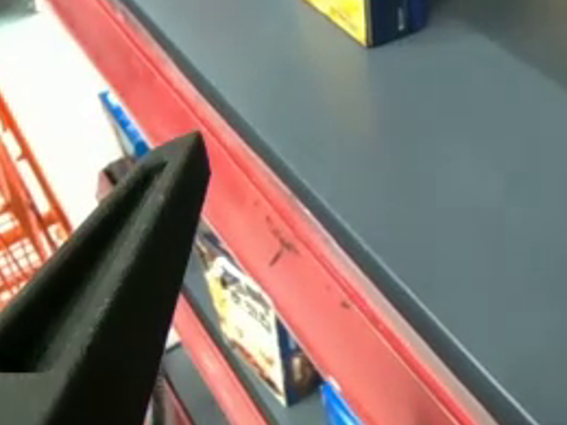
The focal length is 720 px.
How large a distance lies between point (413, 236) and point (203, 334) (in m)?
0.50

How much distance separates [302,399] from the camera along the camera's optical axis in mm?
665

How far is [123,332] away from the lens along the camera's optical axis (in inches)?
3.80

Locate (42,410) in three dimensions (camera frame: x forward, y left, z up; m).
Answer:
(0.080, 0.023, -0.020)

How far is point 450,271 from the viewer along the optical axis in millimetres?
257

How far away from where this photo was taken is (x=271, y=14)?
1.284 ft

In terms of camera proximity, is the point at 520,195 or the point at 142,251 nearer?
the point at 142,251

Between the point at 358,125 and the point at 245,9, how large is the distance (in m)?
0.12

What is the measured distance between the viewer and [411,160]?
0.30 metres

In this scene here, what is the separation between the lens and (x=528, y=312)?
0.783 feet

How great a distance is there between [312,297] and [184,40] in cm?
16.0

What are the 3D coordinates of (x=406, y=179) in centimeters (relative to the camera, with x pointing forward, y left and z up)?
(29.2, -5.1, 1.4)

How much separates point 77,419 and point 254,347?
583 mm

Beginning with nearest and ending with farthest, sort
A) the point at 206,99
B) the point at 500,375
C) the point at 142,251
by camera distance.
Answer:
the point at 142,251 → the point at 500,375 → the point at 206,99

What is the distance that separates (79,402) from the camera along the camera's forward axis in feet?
0.28

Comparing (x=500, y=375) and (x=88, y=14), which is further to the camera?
(x=88, y=14)

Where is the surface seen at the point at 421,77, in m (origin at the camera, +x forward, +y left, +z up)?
(0.337, -0.066, 0.065)

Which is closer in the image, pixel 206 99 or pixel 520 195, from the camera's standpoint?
pixel 520 195

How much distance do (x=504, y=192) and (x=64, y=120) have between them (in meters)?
1.56

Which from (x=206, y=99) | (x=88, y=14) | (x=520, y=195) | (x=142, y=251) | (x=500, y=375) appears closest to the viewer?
(x=142, y=251)

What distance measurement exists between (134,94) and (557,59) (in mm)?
231

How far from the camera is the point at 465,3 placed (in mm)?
379

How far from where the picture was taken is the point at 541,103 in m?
0.31
